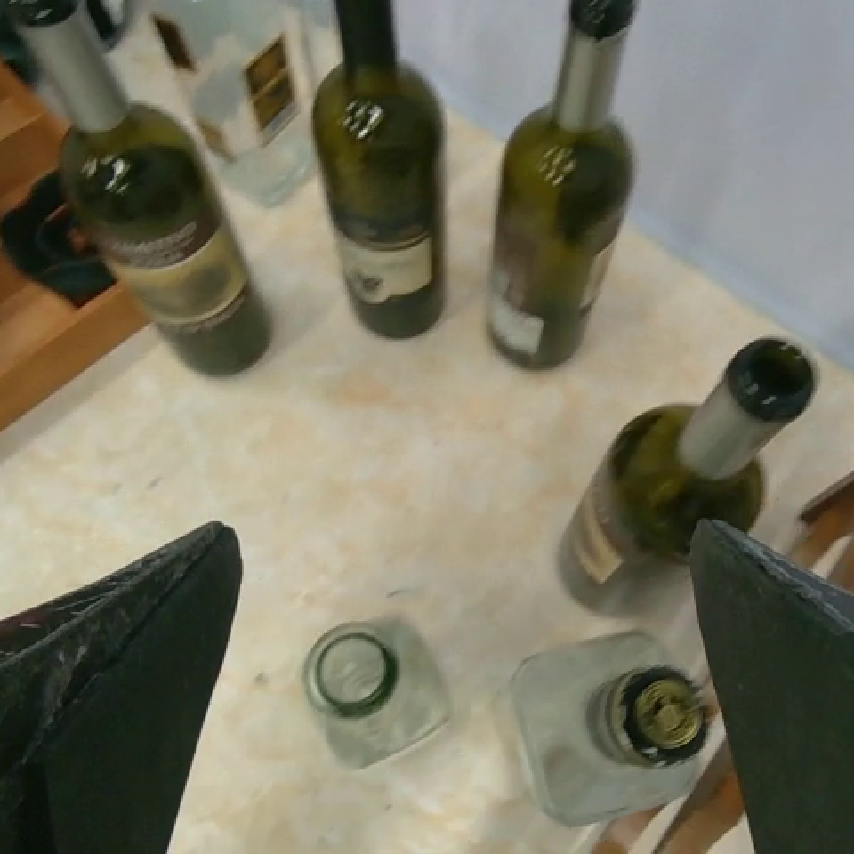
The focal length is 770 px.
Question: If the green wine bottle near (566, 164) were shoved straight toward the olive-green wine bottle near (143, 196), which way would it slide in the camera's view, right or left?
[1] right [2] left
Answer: 2

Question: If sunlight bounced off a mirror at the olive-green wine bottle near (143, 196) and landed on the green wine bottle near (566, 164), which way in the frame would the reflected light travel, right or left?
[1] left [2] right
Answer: 2

